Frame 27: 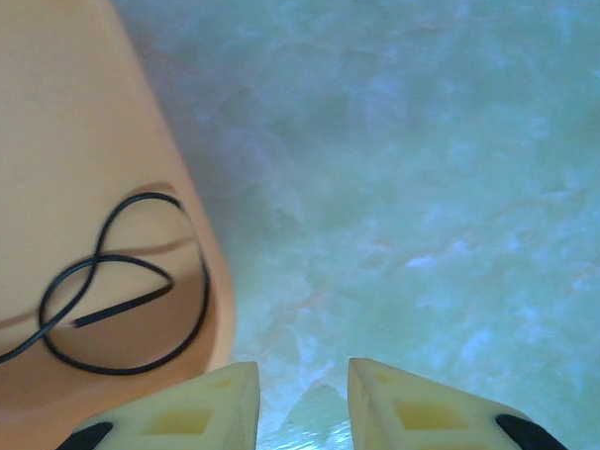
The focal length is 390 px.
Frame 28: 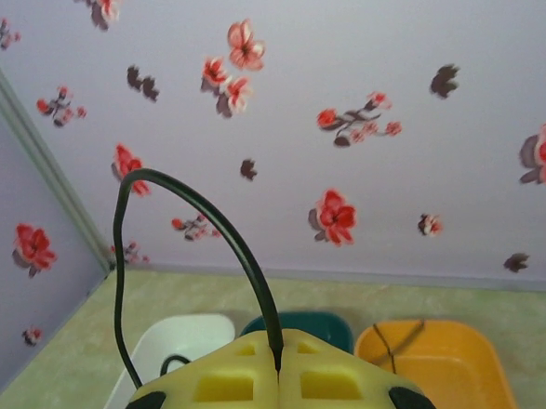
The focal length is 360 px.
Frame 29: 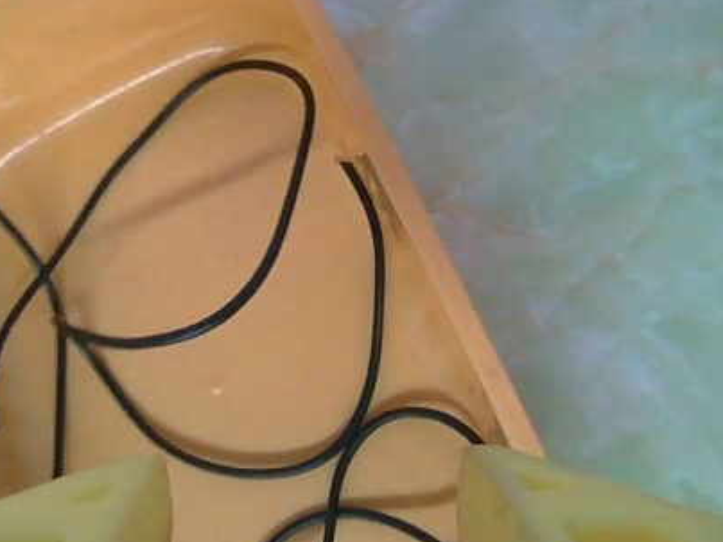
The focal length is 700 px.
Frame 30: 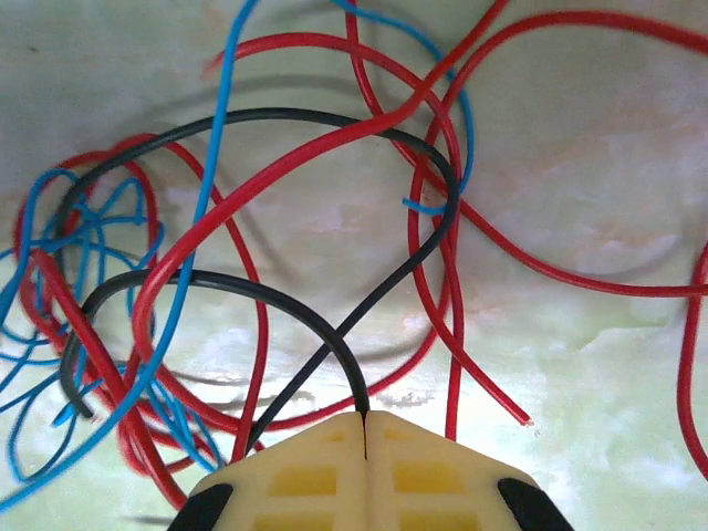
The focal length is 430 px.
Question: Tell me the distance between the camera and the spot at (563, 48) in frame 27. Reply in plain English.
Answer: Approximately 21.5 cm.

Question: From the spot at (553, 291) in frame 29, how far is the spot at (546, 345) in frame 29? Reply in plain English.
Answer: Best guess: 1.6 cm.

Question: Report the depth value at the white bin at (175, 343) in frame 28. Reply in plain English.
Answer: It's roughly 60.4 cm from the lens.

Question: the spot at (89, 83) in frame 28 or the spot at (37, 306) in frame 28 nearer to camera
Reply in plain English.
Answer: The closer one is the spot at (89, 83) in frame 28.

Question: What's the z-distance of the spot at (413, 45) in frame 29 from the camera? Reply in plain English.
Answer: Maybe 22.8 cm.

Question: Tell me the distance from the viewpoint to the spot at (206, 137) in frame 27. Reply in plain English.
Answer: Roughly 19.7 cm.

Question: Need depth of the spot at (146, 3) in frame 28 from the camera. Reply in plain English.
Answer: 53.8 cm.

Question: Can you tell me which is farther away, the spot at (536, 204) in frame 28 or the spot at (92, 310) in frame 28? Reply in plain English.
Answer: The spot at (92, 310) in frame 28 is the more distant one.

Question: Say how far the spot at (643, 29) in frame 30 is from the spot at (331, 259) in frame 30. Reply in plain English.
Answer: Approximately 11.5 cm.

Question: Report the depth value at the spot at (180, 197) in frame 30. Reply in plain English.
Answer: The depth is 14.9 cm.

